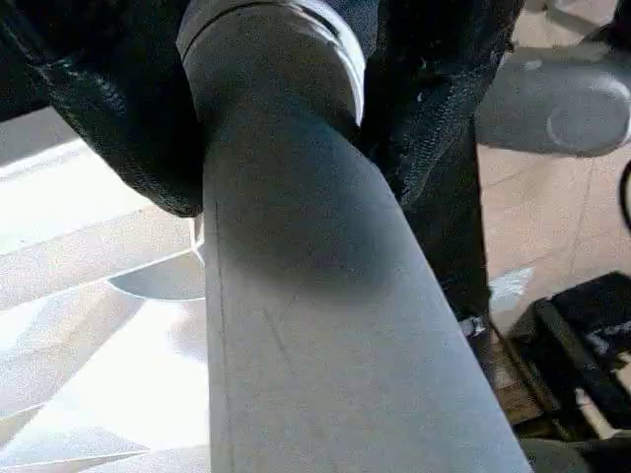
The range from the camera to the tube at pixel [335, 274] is 6 cm.
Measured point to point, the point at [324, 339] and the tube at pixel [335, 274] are 1 cm apart.
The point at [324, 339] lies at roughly 6 cm from the camera.
